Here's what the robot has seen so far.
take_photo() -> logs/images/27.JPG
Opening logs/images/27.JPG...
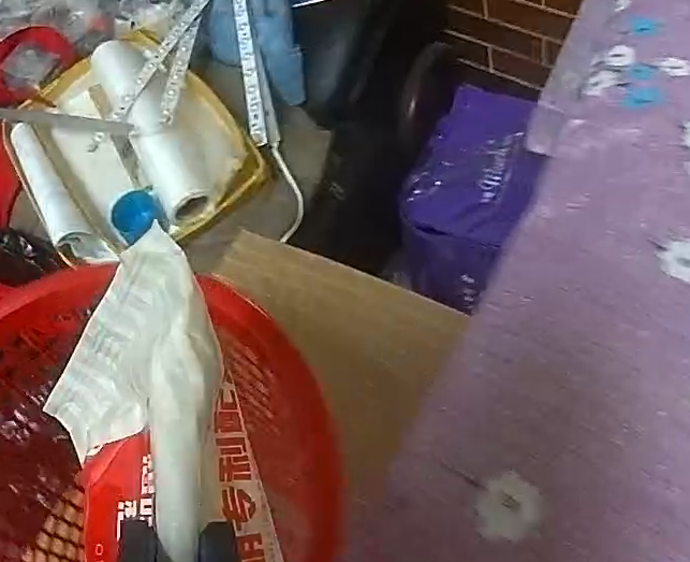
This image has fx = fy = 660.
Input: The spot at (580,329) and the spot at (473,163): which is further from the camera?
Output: The spot at (473,163)
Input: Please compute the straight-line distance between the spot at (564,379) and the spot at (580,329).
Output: 2.4 centimeters
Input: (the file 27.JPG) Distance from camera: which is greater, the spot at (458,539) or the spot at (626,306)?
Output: The spot at (626,306)
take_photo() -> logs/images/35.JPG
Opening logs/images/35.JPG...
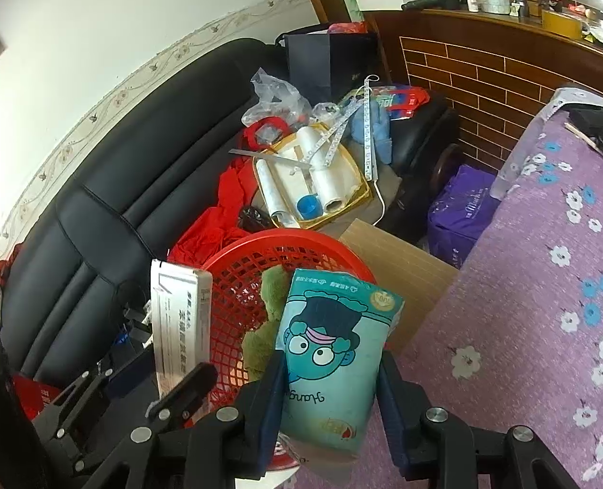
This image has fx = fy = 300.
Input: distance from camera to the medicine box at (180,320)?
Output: 16.6 centimeters
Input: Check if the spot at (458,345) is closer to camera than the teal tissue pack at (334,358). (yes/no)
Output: No
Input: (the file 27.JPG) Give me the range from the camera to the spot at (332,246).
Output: 79.5 centimeters
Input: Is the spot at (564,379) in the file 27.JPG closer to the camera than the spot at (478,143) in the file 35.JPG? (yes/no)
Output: Yes
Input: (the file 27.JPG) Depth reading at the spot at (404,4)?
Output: 87.9 centimeters
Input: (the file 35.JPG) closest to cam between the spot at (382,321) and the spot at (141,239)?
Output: The spot at (382,321)
